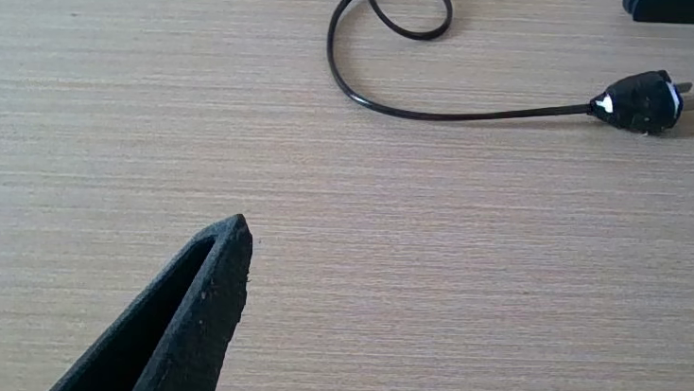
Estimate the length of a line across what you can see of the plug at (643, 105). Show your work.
Physical size ~ 3.6 cm
Opposite edges: (629, 77), (657, 133)
Apparent size = sqrt((657 - 629)**2 + (133 - 77)**2) = 63 px
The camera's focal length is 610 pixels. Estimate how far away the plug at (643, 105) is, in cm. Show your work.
Distance = focal length * physical size / apparent size = 610 * 3.6 / 63 = 34.9 cm
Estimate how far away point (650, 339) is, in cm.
29.1
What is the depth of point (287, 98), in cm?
35.6
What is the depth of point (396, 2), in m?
0.404
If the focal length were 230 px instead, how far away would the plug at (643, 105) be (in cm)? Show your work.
Distance = focal length * physical size / apparent size = 230 * 3.6 / 63 = 13.1 cm
